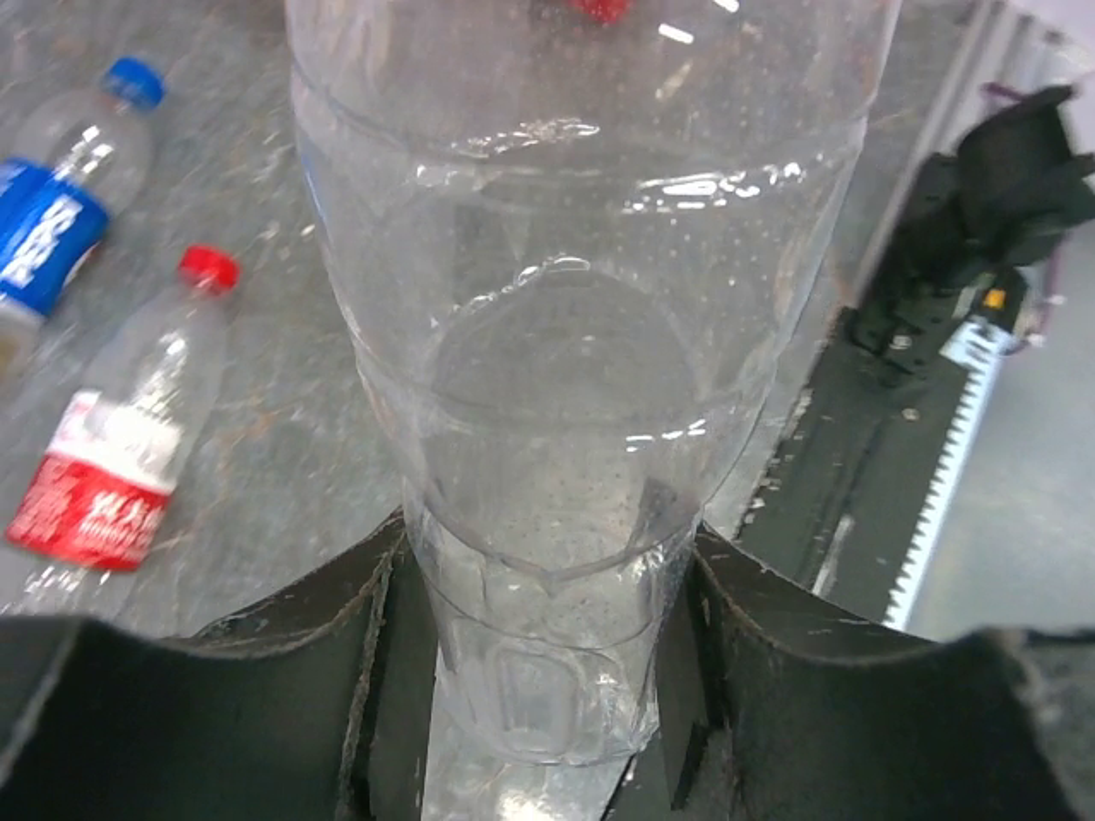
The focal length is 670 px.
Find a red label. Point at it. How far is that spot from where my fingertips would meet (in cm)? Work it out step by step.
Where the fingertips would meet: pixel (548, 501), depth ~ 14.9 cm
Red label: pixel (81, 513), depth ~ 32.7 cm
Forward = object depth - fingertip depth = 32.7 - 14.9 = 17.8 cm
Right of the fingertips ~ -23.3 cm
Down from the fingertips ~ 3.0 cm
Total distance = sqrt(forward**2 + right**2 + down**2) = sqrt(17.8**2 + (-23.3)**2 + 3.0**2) = 29.5 cm
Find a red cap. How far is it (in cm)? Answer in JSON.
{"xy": [207, 265], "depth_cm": 38.6}
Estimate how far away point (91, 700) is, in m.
0.036
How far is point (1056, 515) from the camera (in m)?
0.487
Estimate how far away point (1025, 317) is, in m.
0.528
